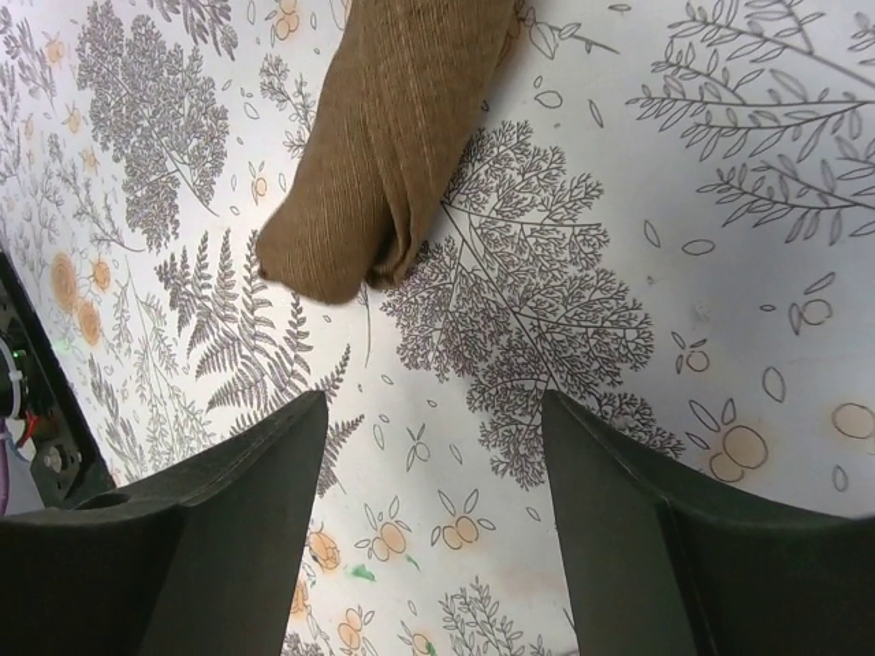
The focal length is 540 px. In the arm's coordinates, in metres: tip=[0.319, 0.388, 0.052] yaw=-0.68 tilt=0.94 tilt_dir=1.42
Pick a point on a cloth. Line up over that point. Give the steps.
Cloth: at (414, 62)
Spot straight below the gripper: (493, 383)
Error right in the image ≈ -0.005 m
Error up in the image ≈ 0.091 m
Image right, in the arm's axes = (cos(yaw), sin(yaw)) = (cos(-0.68), sin(-0.68)) = (0.778, -0.629)
Image up, in the arm's axes = (-sin(yaw), cos(yaw)) = (0.629, 0.778)
Move = error right · image right + error up · image up = -0.005 · (0.778, -0.629) + 0.091 · (0.629, 0.778) = (0.053, 0.074) m
Goal = tip + move = (0.319, 0.388) + (0.053, 0.074) = (0.372, 0.462) m
Distance to move = √(0.053² + 0.074²) = 0.091 m
Lined up before moving (within 0.02 m)? 0.091 ≥ 0.02, so no
